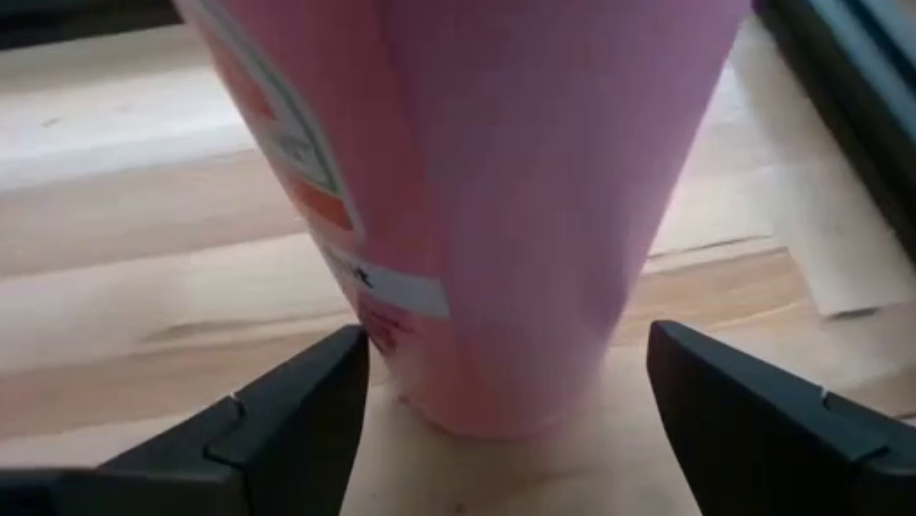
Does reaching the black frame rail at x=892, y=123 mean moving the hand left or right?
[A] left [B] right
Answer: [B] right
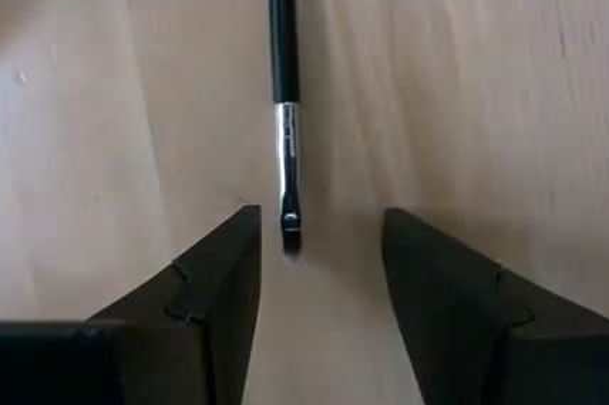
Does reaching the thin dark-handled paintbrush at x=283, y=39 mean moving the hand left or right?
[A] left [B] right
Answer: [A] left
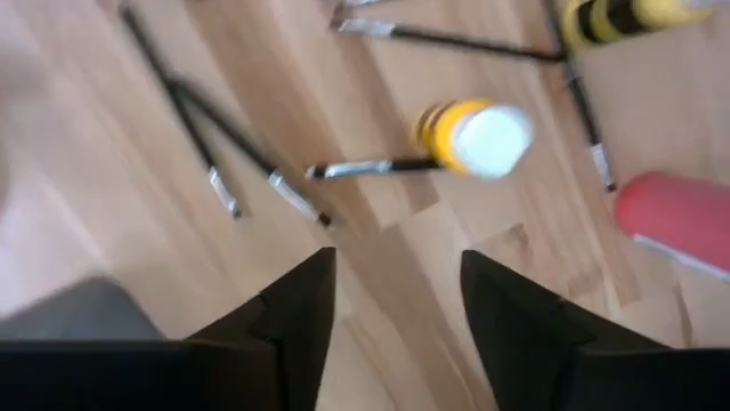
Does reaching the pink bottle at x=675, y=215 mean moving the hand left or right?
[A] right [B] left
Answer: [A] right
